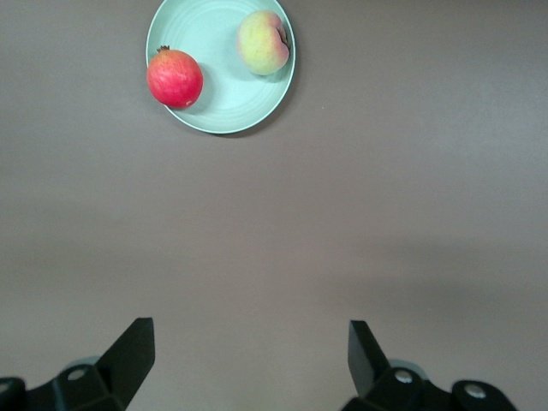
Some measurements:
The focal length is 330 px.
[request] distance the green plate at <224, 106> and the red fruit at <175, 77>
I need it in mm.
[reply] approx. 92 mm
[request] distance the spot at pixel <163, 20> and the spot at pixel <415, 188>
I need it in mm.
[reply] approx. 469 mm
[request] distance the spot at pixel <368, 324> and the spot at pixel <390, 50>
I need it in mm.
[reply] approx. 442 mm
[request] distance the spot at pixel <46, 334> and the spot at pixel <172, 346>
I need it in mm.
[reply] approx. 244 mm
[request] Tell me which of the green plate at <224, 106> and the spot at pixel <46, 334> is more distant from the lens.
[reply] the spot at pixel <46, 334>
